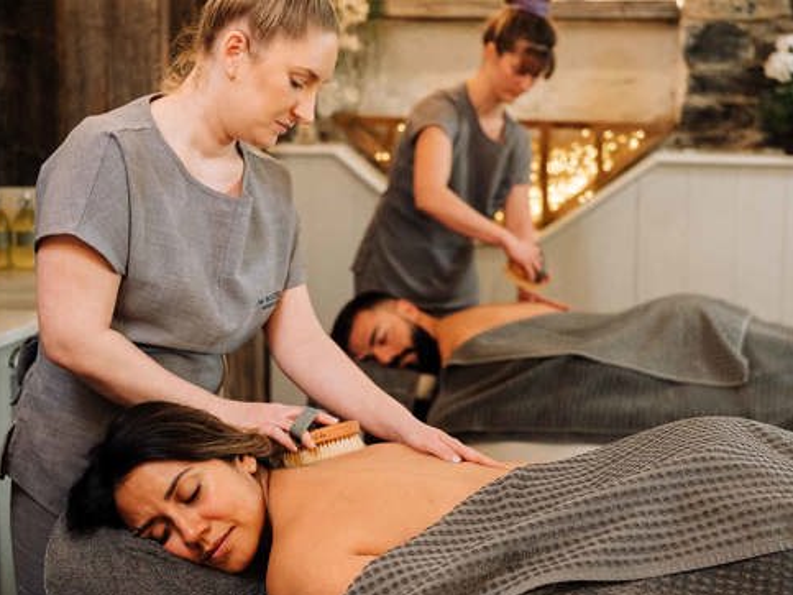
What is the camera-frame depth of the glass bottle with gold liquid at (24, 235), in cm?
342.8
